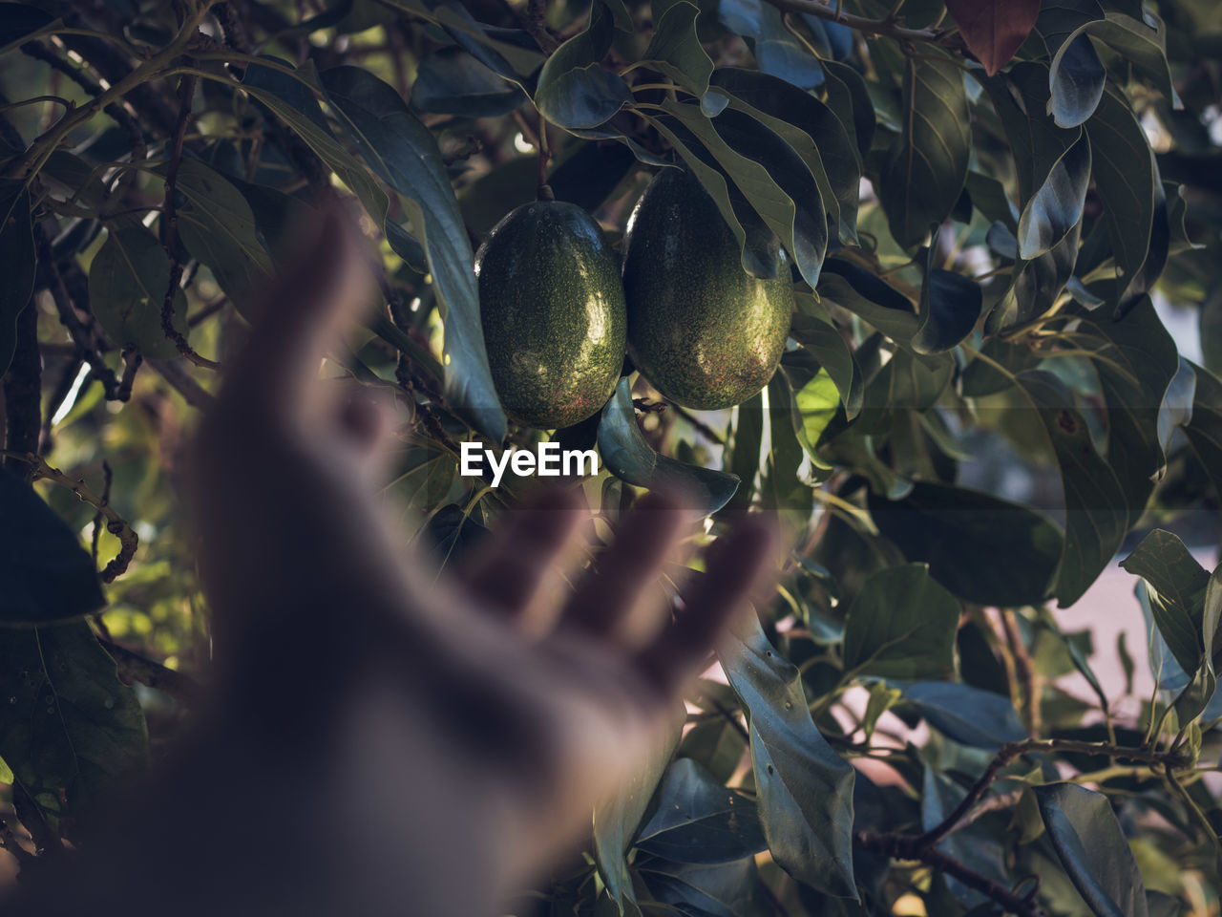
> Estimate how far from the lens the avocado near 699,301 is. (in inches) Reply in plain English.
The avocado near 699,301 sits 20.0 inches from the camera.
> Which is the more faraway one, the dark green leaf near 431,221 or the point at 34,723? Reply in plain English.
When the dark green leaf near 431,221 and the point at 34,723 are compared by camera distance, the farther is the point at 34,723.
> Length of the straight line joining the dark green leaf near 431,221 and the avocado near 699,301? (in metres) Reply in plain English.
As the crow flies, the dark green leaf near 431,221 to the avocado near 699,301 is 0.137 metres.
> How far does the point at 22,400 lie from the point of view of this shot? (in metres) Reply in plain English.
From where the picture was taken, the point at 22,400 is about 0.562 metres away.
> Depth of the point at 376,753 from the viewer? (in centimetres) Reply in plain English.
The range from the camera to the point at 376,753 is 31.9 centimetres.
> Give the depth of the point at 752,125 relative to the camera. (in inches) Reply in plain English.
Looking through the camera, the point at 752,125 is about 19.2 inches away.
